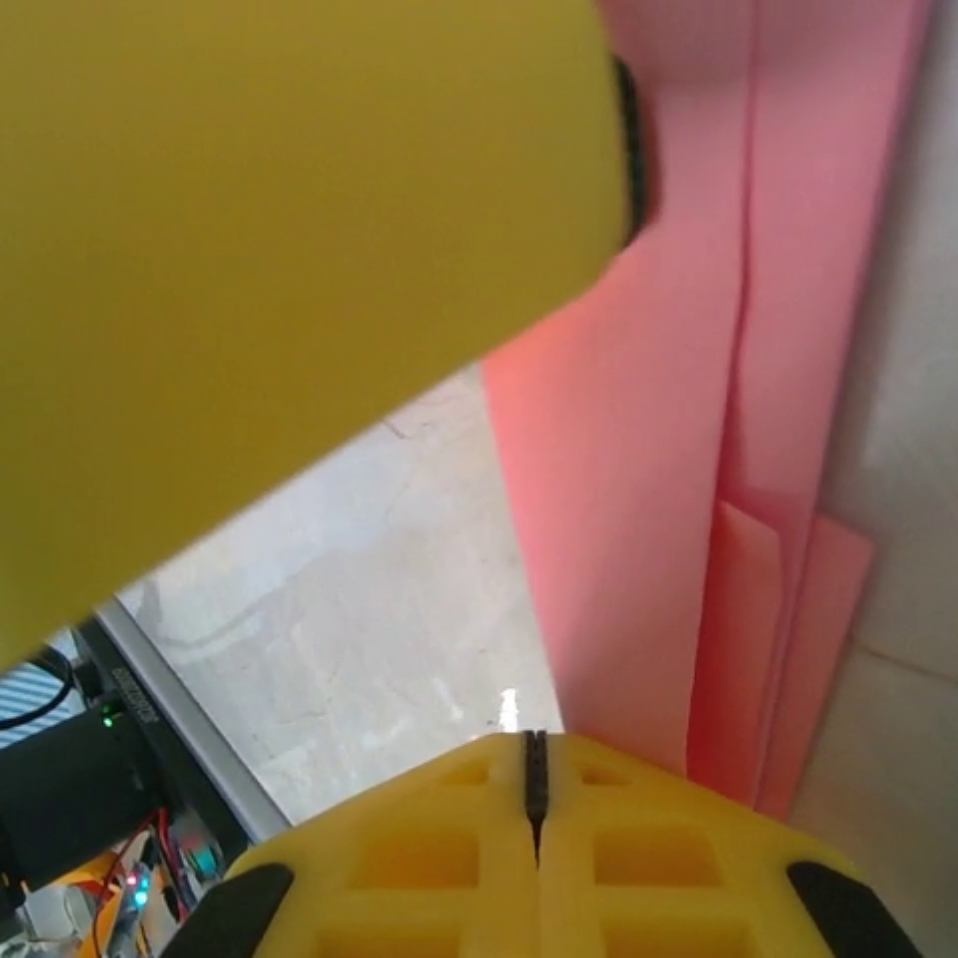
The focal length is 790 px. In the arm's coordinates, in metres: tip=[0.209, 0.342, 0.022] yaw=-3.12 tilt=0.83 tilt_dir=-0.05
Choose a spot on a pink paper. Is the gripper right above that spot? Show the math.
Pink paper: at (607, 398)
Going straight down, the gripper lands at: (589, 741)
Offset right in the picture ≈ 0.000 m
Offset up in the picture ≈ 0.045 m
Picture right, in the arm's axes = (cos(yaw), sin(yaw)) = (cos(-3.12), sin(-3.12)) = (-1.000, -0.022)
Picture up, in the arm's axes = (-sin(yaw), cos(yaw)) = (0.022, -1.000)
Move = offset right * picture right + offset up * picture up = 0.000 * (-1.000, -0.022) + 0.045 * (0.022, -1.000) = (0.001, -0.045) m
Target = tip + move = (0.209, 0.342) + (0.001, -0.045) = (0.210, 0.297) m
Length of the move = sqrt(0.001^2 + (-0.045)^2) = 0.045 m
Lined up (within 0.02 m)? 0.045 >= 0.02, so no
